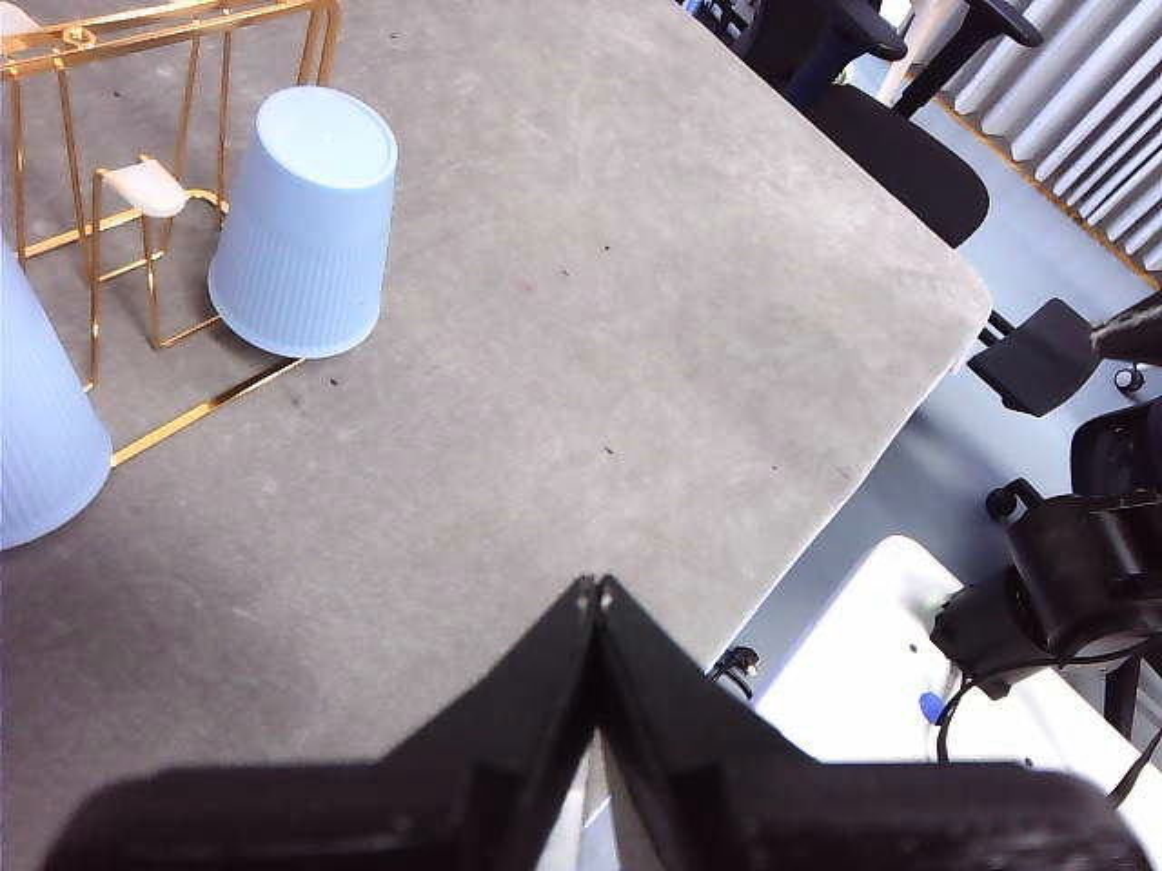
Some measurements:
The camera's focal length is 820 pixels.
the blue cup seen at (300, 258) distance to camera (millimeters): 364
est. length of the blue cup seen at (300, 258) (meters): 0.130
